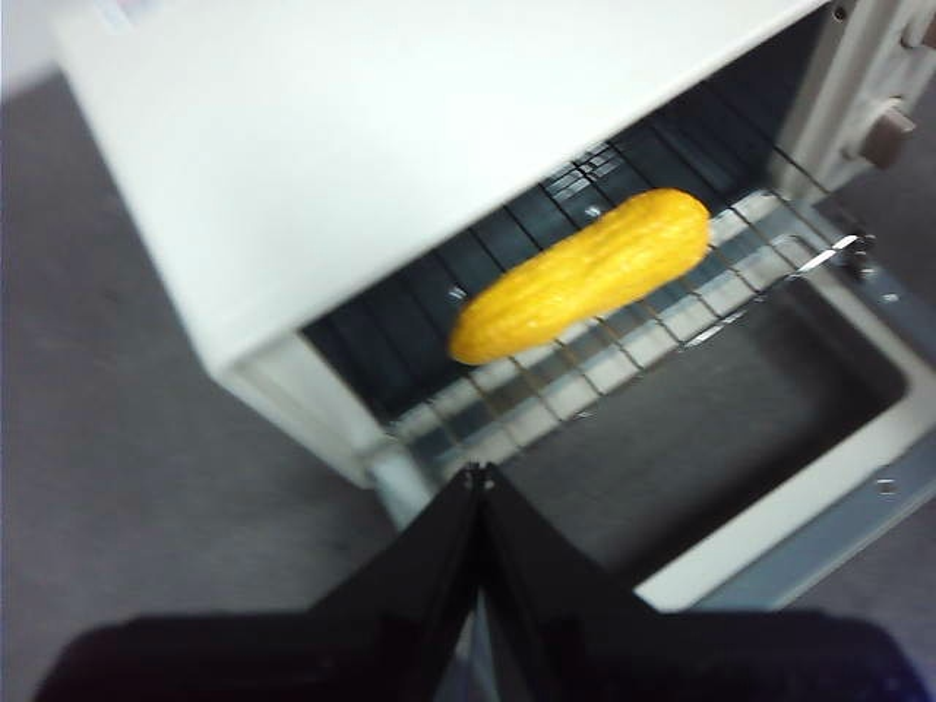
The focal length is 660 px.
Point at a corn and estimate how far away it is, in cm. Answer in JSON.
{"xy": [651, 240], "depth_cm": 29.0}
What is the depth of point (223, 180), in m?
0.236
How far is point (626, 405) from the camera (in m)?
0.393
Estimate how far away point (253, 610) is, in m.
0.371
